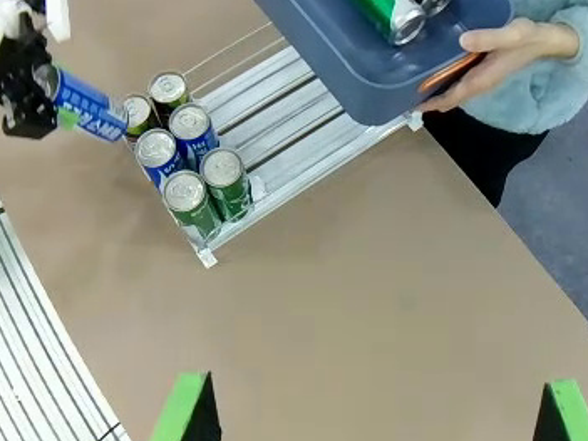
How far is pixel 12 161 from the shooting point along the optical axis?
89.6cm

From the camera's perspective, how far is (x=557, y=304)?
30.55 inches

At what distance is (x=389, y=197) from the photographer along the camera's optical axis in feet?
2.758

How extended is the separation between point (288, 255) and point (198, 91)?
0.301m

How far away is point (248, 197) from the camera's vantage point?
785mm

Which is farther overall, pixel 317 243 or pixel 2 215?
pixel 2 215

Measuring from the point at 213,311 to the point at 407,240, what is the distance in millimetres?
282

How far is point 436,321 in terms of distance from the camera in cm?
77.9

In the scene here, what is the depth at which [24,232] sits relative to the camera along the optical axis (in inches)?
33.72

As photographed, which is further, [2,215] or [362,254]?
[2,215]

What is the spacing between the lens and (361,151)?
0.863 m

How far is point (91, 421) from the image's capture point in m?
0.875

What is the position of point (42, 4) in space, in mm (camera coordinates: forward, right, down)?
(484, -229, -190)

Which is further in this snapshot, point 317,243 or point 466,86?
point 317,243

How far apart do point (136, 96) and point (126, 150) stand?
0.442 ft

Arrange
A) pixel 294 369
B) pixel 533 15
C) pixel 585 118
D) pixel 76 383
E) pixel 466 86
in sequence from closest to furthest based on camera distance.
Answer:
pixel 466 86 < pixel 533 15 < pixel 294 369 < pixel 76 383 < pixel 585 118

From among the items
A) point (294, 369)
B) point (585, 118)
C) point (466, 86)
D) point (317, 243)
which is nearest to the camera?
point (466, 86)

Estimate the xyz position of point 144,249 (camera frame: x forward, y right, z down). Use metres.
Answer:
(0.836, -0.212, 0.040)

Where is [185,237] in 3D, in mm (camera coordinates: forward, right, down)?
(836, -153, 23)

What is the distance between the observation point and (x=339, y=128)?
2.878 ft

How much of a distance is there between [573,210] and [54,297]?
5.097ft

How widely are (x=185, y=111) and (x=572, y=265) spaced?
1402 millimetres

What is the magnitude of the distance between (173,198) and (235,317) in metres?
0.191
